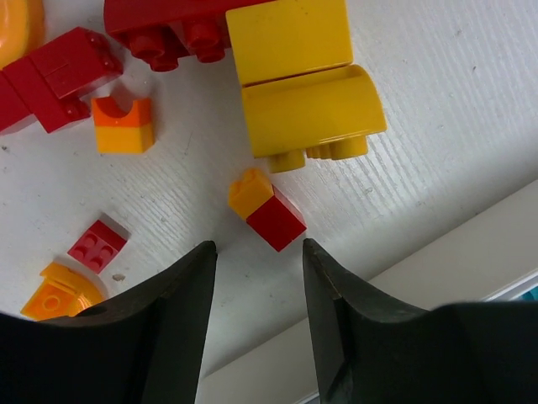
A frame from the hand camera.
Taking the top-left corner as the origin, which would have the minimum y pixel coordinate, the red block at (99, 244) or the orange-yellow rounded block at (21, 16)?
the orange-yellow rounded block
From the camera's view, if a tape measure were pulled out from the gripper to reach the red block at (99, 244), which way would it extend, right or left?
left
